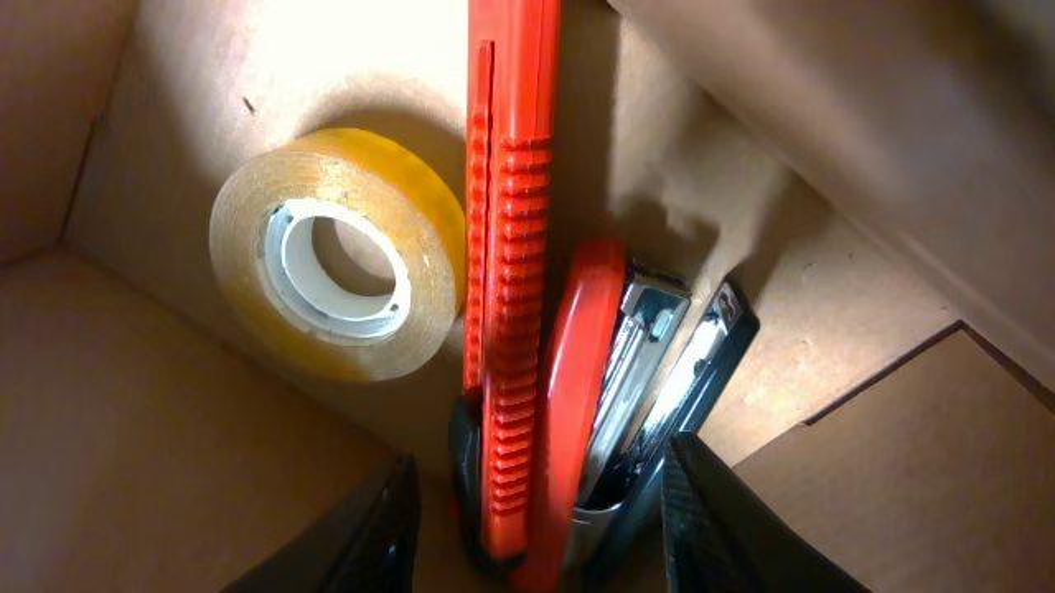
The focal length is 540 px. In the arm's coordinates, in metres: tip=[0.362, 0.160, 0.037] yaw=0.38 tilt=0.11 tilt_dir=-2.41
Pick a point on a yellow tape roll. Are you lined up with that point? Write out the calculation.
Yellow tape roll: pixel (346, 178)
Spot straight below the gripper: (532, 413)
Error right in the picture ≈ -0.038 m
Error up in the picture ≈ 0.047 m
Picture right, in the arm's axes = (cos(yaw), sin(yaw)) = (cos(0.38), sin(0.38)) = (0.929, 0.371)
Picture up, in the arm's axes = (-sin(yaw), cos(yaw)) = (-0.371, 0.929)
Move = error right · picture right + error up · picture up = -0.038 · (0.929, 0.371) + 0.047 · (-0.371, 0.929) = (-0.053, 0.030) m
Target = tip + move = (0.362, 0.160) + (-0.053, 0.030) = (0.309, 0.190) m
Length of the move = √((-0.053)² + 0.030²) = 0.061 m
Lined up (within 0.02 m)? 0.061 ≥ 0.02, so no
